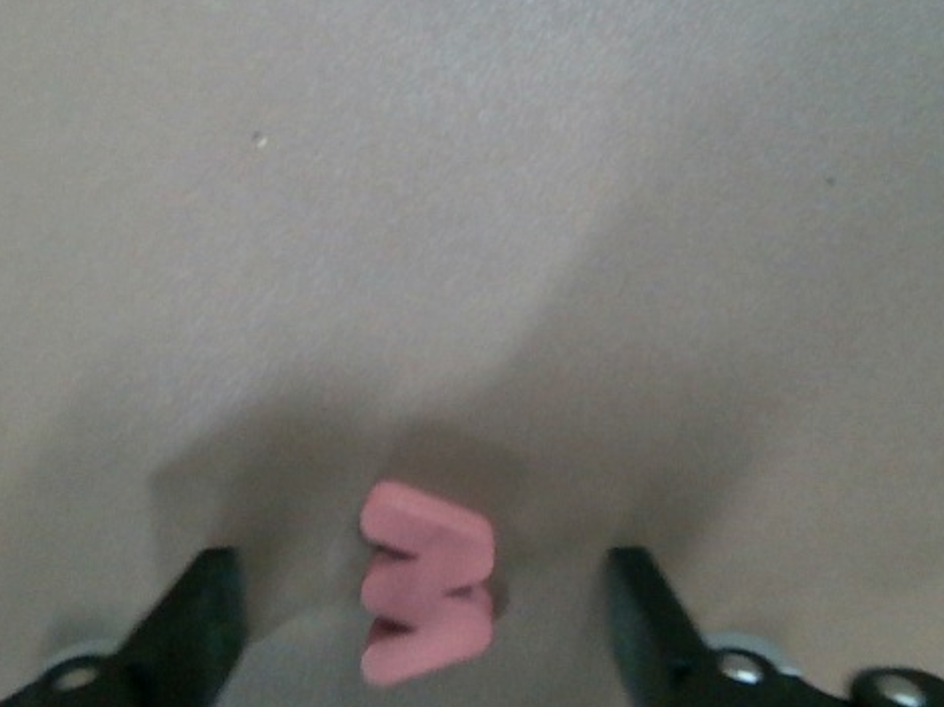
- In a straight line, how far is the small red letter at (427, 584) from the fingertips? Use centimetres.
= 2.7
